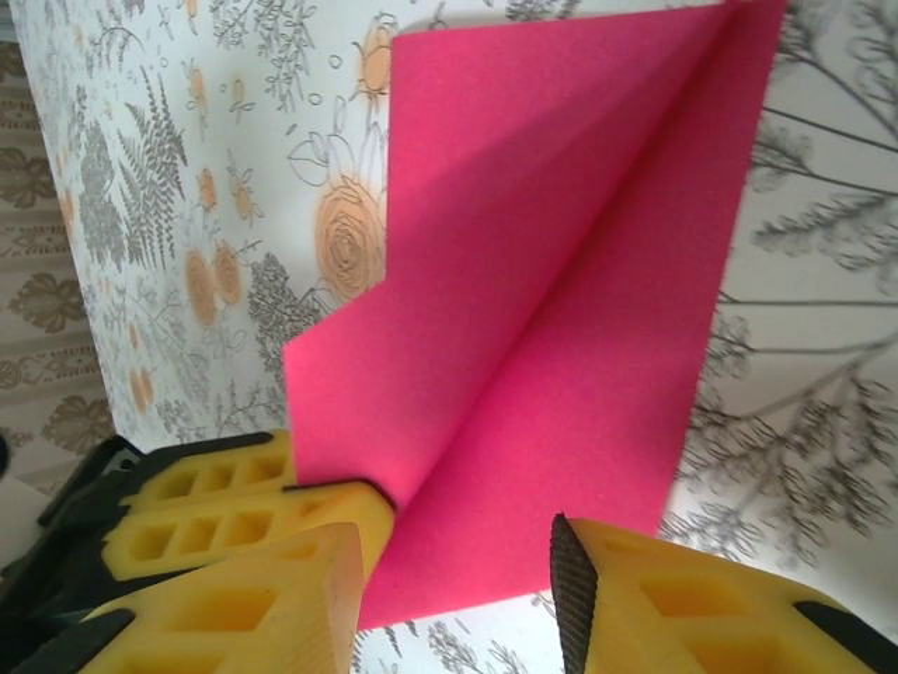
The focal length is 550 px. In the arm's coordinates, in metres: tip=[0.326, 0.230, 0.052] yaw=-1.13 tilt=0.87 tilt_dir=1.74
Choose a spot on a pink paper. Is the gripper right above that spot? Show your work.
Pink paper: at (510, 385)
Where the gripper would land: (586, 476)
Error right in the picture ≈ -0.018 m
Error up in the picture ≈ 0.017 m
Picture right, in the arm's axes = (cos(yaw), sin(yaw)) = (cos(-1.13), sin(-1.13)) = (0.427, -0.904)
Picture up, in the arm's axes = (-sin(yaw), cos(yaw)) = (0.904, 0.427)
Move = error right × picture right + error up × picture up = -0.018 × (0.427, -0.904) + 0.017 × (0.904, 0.427) = (0.008, 0.024) m
Target = tip + move = (0.326, 0.230) + (0.008, 0.024) = (0.334, 0.254) m
Length of the move = √(0.008² + 0.024²) = 0.025 m
Lined up (within 0.02 m)? 0.025 ≥ 0.02, so no
